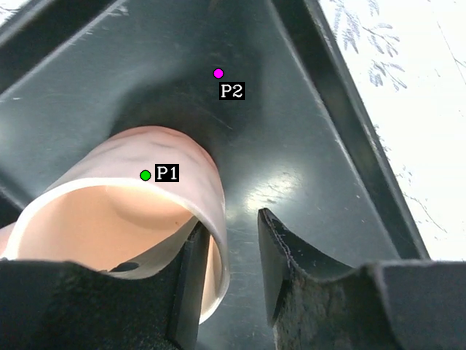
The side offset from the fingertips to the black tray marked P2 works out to 1 cm to the left.
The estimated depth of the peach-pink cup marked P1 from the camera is 11 cm.
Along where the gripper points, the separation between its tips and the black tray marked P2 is 8 cm.
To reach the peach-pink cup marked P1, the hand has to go left.
